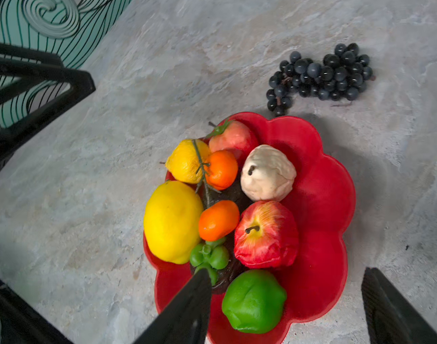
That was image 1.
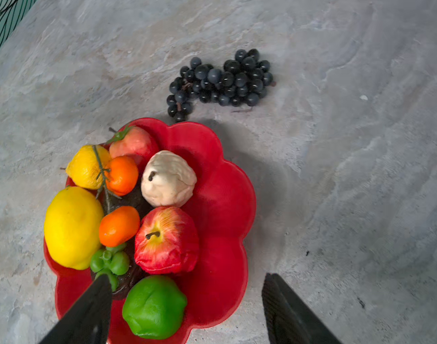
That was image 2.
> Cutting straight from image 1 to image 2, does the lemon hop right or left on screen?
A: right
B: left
B: left
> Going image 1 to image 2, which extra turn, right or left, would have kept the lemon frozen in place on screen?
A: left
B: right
A: left
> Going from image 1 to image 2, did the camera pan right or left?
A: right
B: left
A: right
